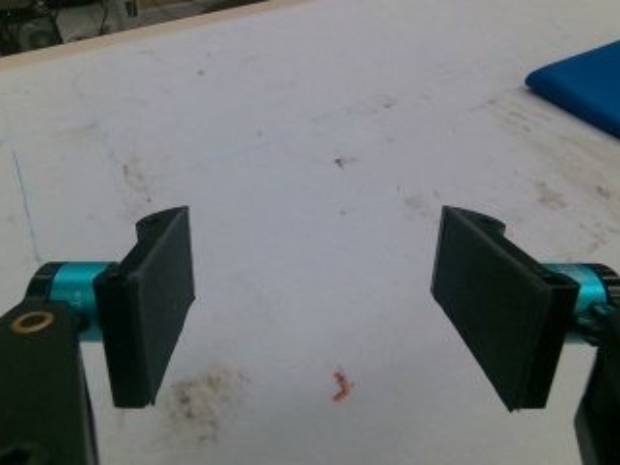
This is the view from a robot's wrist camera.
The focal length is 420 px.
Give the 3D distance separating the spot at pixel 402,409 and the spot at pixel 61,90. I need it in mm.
322
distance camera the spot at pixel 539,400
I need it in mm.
82
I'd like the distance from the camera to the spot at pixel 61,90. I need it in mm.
307
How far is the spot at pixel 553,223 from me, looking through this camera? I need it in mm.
226
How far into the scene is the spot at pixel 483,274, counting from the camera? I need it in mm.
93
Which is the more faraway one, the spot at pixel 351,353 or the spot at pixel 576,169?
spot at pixel 576,169
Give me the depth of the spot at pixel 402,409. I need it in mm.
156
